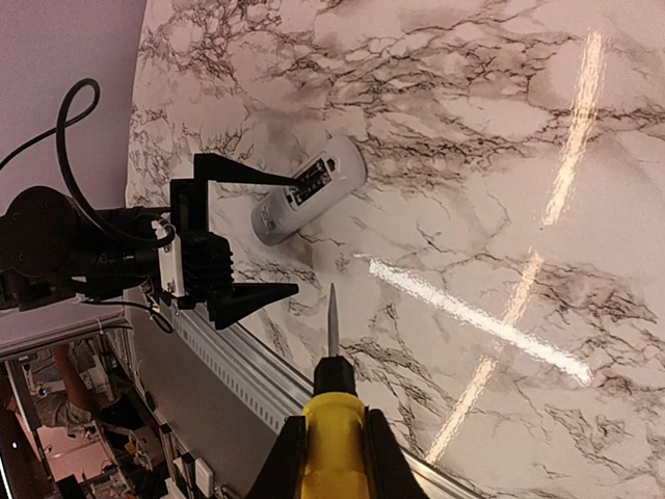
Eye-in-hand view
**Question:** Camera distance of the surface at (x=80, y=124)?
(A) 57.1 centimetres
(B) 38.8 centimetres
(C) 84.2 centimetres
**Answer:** A

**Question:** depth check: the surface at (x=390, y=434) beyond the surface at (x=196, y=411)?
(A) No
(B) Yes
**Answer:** A

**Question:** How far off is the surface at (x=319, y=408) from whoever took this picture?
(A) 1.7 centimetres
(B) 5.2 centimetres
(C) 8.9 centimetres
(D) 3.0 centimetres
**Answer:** C

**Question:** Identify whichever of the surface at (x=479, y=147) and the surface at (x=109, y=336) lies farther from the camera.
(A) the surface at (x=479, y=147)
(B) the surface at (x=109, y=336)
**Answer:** B

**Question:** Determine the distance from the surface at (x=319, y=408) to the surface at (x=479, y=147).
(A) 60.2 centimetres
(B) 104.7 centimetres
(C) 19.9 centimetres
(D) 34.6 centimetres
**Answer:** C

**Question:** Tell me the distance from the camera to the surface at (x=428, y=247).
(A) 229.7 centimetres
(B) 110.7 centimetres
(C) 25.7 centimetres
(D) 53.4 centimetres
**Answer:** C

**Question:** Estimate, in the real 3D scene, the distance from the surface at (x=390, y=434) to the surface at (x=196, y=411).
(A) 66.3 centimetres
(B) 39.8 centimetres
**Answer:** A

